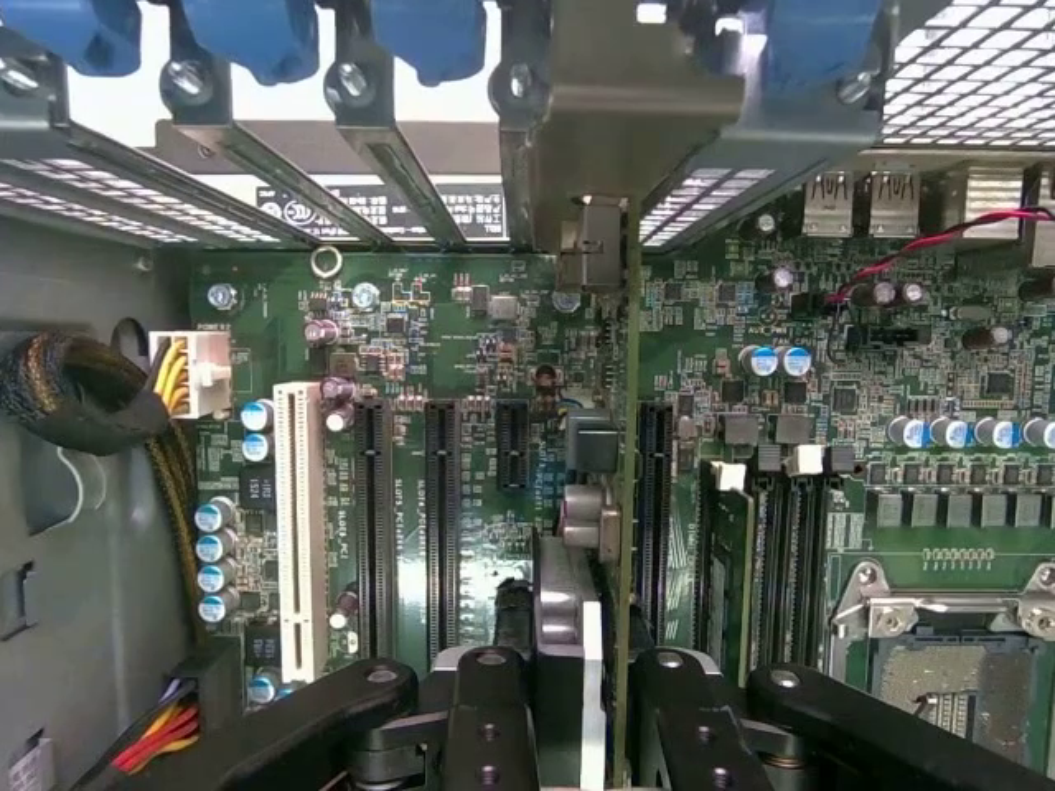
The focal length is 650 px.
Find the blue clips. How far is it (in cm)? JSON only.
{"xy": [266, 35], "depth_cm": 6.8}
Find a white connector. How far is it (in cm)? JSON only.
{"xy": [195, 371], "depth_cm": 16.8}
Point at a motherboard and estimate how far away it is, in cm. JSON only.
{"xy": [445, 332], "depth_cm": 18.9}
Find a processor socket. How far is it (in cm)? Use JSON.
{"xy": [956, 625], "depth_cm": 19.7}
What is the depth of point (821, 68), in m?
0.073
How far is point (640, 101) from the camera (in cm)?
7.7
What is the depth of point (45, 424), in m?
0.128
